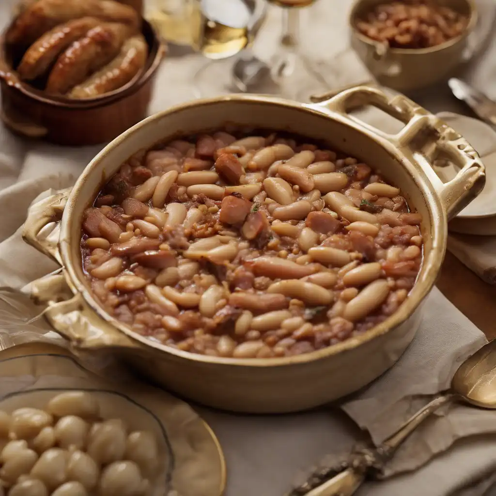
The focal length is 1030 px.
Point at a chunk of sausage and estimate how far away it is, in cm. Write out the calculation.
Position in the image: (229, 168)
Edge pixels: (220, 155), (239, 182)
Span in pixels = sqrt((239 - 220)^2 + (182 - 155)^2) = 33 px
Physical span: about 2.2 cm
Distance from the camera = focal length * physical span / span in pixels = 1030 * 2.2 / 33 = 68.7 cm
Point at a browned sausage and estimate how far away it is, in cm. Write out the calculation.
Position in the image: (86, 56)
Edge pixels: (46, 89), (124, 24)
Span in pixels = sqrt((124 - 46)^2 + (89 - 24)^2) = 102 px
Physical span: about 7.5 cm
Distance from the camera = focal length * physical span / span in pixels = 1030 * 7.5 / 102 = 75.7 cm
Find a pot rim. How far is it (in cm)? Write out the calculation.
Position in the image: (311, 356)
Edge pixels: (61, 231), (445, 246)
Span in pixels = sqrt((445 - 61)^2 + (246 - 231)^2) = 384 px
Physical span: about 22.6 cm
Distance from the camera = focal length * physical span / span in pixels = 1030 * 22.6 / 384 = 60.6 cm
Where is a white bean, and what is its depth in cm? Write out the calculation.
Position in the image: (303, 291)
Edge pixels: (270, 285), (333, 298)
Span in pixels = sqrt((333 - 270)^2 + (298 - 285)^2) = 64 px
Physical span: about 3.8 cm
Distance from the camera = focal length * physical span / span in pixels = 1030 * 3.8 / 64 = 61.2 cm
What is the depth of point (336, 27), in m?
0.927
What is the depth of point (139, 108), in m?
0.792
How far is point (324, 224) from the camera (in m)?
0.653
